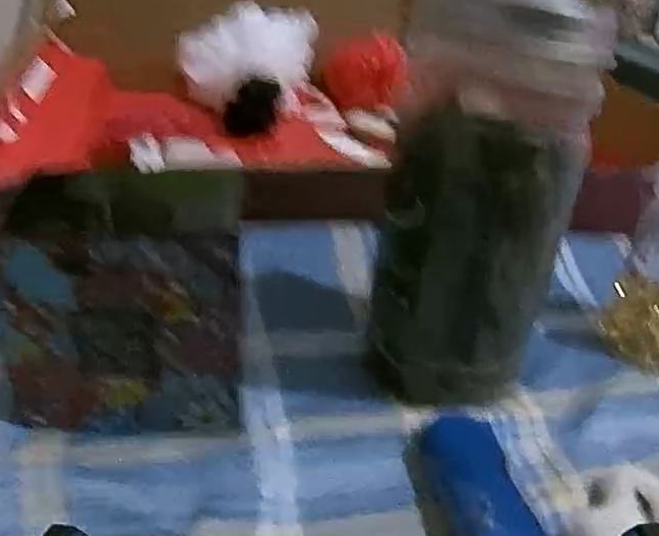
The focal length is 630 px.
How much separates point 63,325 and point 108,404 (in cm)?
2.9

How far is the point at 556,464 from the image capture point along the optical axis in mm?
176

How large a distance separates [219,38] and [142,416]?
1.016 feet

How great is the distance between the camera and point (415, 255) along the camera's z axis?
0.18 meters

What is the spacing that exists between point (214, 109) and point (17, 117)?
148mm

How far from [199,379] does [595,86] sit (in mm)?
134

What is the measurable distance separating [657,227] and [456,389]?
104 millimetres

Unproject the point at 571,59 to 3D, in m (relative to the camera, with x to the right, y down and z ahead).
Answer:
(0.059, -0.054, 0.142)

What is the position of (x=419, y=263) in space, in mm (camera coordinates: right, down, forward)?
(26, -1, 178)

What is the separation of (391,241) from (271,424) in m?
0.07

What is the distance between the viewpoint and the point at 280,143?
1.250 ft

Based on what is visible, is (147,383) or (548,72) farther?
(147,383)

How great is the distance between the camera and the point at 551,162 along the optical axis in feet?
0.52

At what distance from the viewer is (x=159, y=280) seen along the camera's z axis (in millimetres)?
150

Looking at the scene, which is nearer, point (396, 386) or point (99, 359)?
point (99, 359)

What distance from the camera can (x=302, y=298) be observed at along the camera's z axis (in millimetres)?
239

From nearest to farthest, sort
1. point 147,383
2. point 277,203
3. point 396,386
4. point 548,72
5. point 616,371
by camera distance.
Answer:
point 548,72 → point 147,383 → point 396,386 → point 616,371 → point 277,203

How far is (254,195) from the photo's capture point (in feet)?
0.83

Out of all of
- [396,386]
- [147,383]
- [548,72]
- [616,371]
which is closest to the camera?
[548,72]

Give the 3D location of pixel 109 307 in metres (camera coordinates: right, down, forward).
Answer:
(-0.056, 0.009, 0.152)

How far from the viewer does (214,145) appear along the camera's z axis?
36.8cm

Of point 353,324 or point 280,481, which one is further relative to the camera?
point 353,324

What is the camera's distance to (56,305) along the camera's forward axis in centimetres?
15.0
